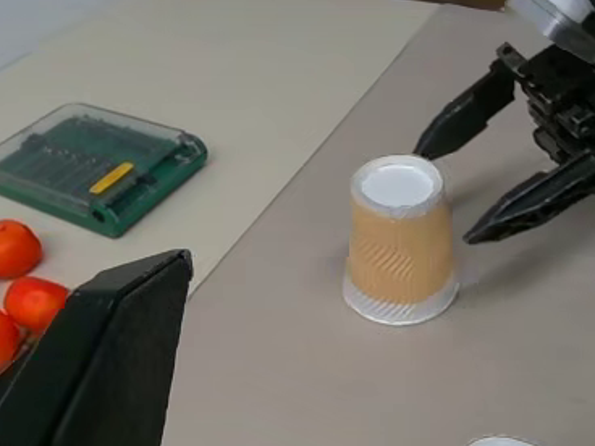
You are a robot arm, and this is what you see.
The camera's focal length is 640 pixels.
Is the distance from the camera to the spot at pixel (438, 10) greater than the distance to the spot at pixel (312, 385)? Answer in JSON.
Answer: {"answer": true}
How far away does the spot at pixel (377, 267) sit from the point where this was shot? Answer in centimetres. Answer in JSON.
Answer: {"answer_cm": 37}
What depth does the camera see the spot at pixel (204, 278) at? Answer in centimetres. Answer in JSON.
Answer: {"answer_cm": 42}
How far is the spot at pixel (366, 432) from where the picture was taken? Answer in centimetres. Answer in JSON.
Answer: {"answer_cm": 32}
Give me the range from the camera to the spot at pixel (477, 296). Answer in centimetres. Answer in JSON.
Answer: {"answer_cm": 38}
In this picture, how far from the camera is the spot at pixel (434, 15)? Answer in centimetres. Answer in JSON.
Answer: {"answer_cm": 73}
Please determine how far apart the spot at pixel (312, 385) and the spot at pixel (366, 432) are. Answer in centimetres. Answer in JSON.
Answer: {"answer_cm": 4}
